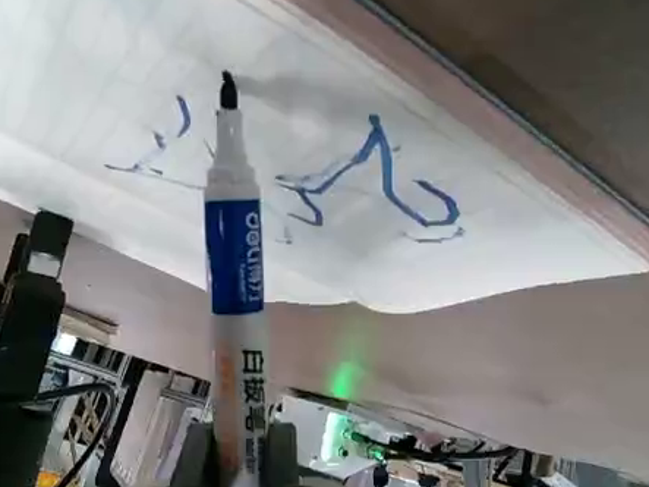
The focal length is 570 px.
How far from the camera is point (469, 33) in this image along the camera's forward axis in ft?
0.386

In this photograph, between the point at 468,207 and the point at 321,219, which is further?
the point at 321,219

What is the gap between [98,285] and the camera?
1.743ft

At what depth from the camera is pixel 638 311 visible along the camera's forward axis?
232 mm

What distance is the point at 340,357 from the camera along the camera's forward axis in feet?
1.738

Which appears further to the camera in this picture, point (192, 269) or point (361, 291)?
point (192, 269)

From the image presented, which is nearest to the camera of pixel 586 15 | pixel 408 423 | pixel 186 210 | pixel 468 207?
pixel 586 15

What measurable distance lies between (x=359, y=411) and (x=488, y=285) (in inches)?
28.12

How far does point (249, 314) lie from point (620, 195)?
0.340ft

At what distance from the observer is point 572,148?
0.145 metres

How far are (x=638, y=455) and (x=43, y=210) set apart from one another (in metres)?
0.556

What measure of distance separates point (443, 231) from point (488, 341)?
17.1cm

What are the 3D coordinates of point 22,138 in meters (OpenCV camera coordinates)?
(-0.113, -0.039, 0.203)

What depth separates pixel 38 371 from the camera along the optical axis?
12.02 inches

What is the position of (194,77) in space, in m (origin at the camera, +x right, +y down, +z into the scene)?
(-0.033, -0.042, 0.140)

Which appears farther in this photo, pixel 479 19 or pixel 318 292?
pixel 318 292

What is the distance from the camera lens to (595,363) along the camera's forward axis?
31.3cm

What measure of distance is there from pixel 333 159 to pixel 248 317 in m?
0.052

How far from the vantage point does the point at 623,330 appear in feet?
0.840

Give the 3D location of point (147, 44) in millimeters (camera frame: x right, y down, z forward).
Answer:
(-42, -47, 132)

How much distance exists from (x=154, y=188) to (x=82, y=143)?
3.2cm

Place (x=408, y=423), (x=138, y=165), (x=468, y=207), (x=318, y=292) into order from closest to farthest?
(x=468, y=207) < (x=138, y=165) < (x=318, y=292) < (x=408, y=423)

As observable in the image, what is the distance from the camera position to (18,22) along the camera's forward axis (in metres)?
0.136
